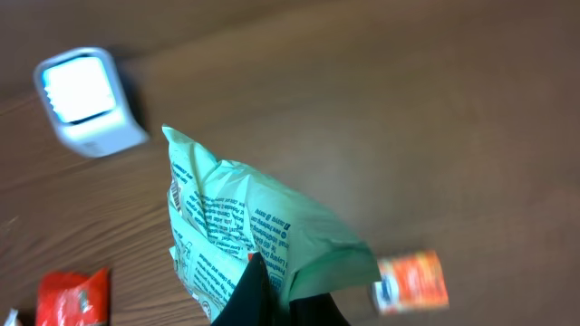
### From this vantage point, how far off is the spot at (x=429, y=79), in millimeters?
413 mm.

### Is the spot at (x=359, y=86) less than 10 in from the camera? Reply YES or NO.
NO.

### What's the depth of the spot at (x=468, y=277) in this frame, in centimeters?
33.6 cm.

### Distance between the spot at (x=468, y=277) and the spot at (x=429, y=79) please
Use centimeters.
26.2 cm.

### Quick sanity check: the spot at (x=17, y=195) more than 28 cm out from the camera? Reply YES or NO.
YES.

